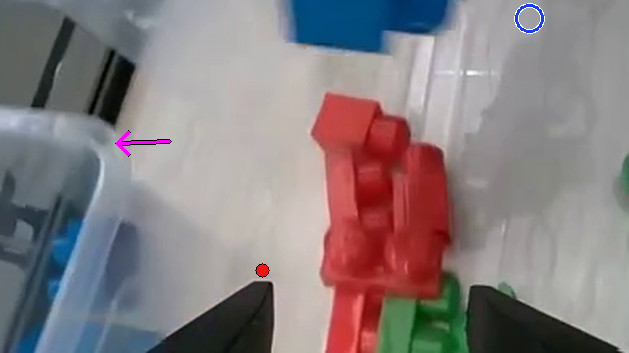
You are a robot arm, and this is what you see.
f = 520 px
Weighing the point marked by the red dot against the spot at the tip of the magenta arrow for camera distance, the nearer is the spot at the tip of the magenta arrow.
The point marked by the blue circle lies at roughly 36 cm from the camera.
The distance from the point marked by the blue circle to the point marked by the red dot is 25 cm.
